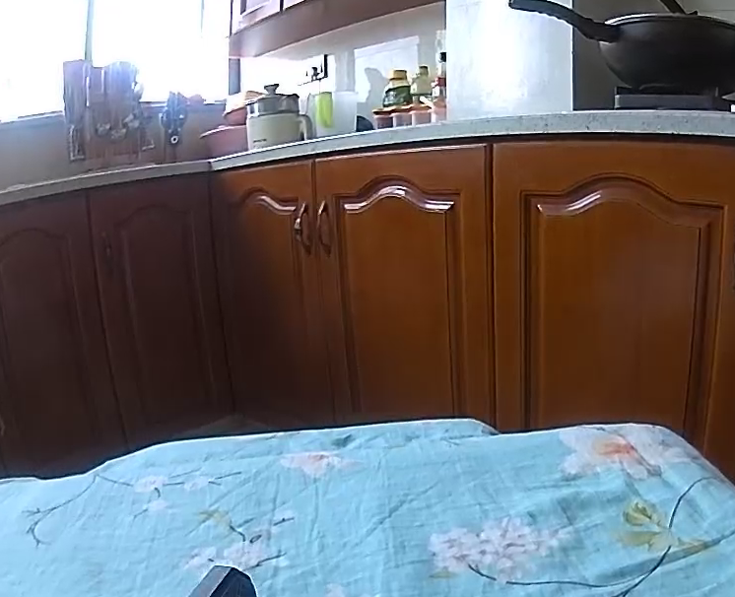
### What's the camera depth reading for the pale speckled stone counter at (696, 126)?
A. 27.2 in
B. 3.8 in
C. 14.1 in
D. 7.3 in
A

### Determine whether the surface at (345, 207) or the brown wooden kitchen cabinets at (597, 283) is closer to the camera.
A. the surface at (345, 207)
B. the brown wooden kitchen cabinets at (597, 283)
B

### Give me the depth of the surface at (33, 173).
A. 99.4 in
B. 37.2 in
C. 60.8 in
C

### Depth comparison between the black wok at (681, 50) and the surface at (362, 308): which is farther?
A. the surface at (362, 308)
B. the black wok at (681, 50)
A

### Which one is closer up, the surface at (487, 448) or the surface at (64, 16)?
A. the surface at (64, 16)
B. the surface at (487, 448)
B

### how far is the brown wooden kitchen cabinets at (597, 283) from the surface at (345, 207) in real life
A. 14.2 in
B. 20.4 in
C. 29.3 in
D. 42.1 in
B

